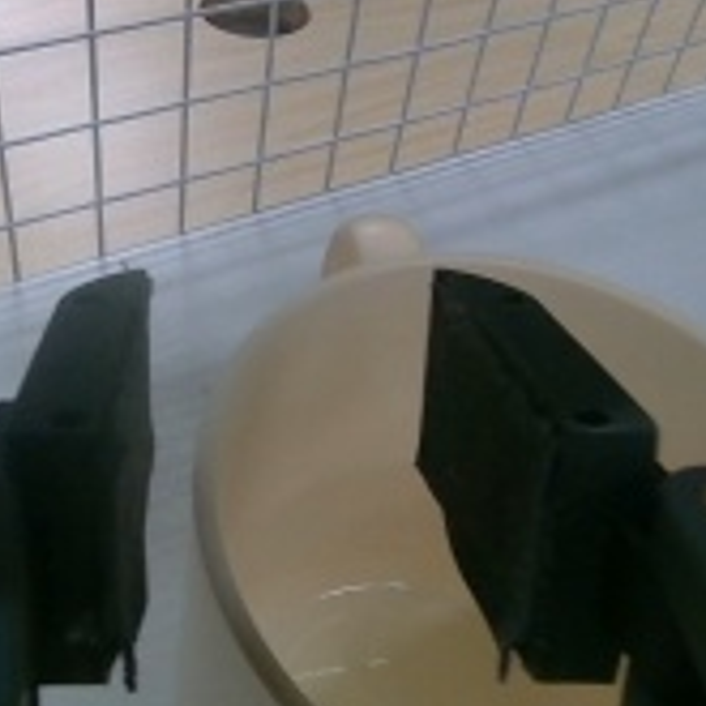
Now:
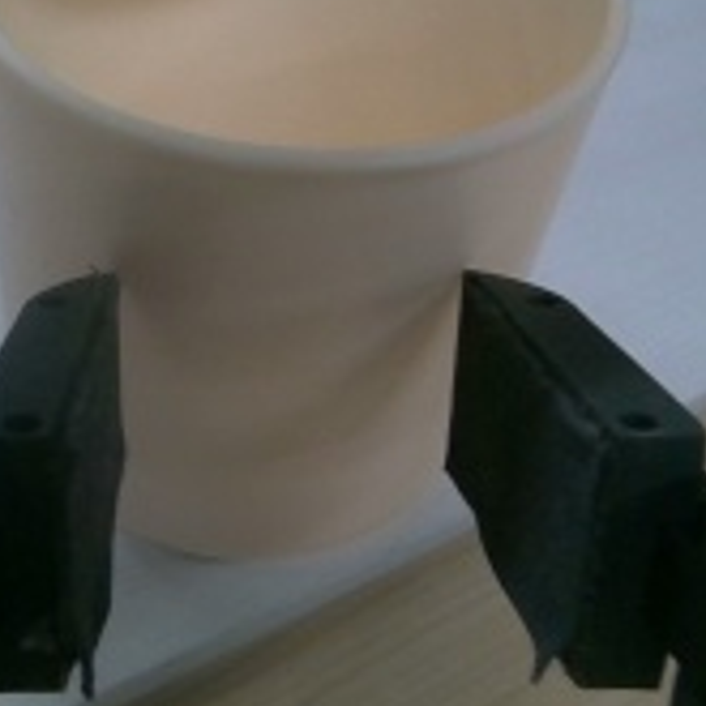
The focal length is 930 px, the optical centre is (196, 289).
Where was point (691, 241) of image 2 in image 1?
hidden
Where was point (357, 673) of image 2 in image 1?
out of view
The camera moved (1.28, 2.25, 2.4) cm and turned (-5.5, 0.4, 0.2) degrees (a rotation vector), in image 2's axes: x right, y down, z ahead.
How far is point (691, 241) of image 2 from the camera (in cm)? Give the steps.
Match in image 1: hidden, so can't triangulate
Estimated depth ~ 21.1 cm
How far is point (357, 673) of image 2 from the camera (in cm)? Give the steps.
Match in image 1: out of view, so can't triangulate
Estimated depth ~ 16.0 cm
